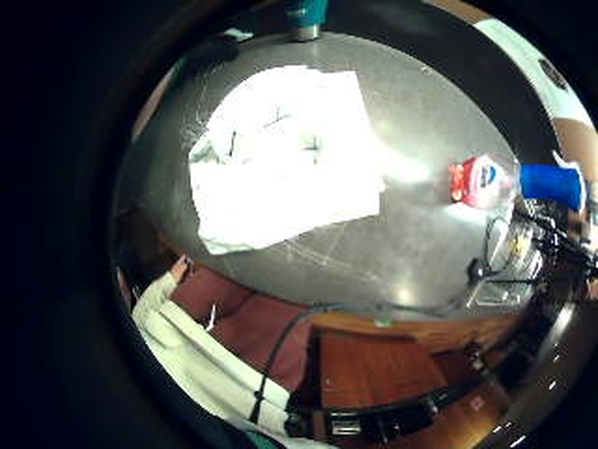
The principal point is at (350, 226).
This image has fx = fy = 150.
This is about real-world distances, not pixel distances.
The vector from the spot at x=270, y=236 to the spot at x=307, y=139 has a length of 0.17m.
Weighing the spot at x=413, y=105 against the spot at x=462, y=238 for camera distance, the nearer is the spot at x=413, y=105.
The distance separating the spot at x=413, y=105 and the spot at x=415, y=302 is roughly 0.43m.
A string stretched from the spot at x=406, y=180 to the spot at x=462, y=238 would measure 0.19m.
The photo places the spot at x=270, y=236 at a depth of 0.24m.
